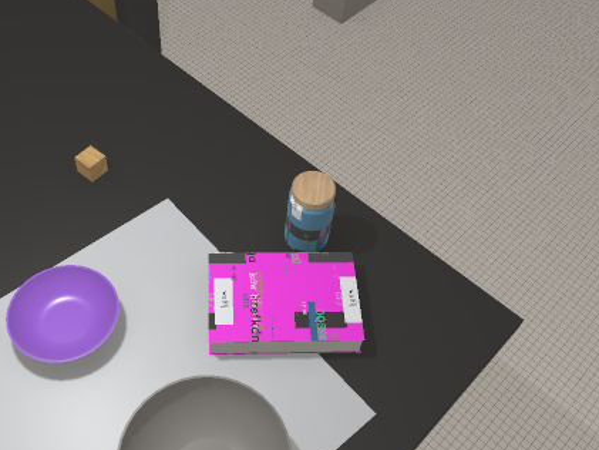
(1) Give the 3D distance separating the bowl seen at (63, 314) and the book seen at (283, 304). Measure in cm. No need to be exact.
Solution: About 30 cm.
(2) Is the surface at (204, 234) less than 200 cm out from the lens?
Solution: Yes.
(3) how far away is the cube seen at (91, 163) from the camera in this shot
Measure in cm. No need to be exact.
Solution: About 108 cm.
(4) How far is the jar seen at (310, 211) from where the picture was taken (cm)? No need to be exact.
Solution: About 97 cm.
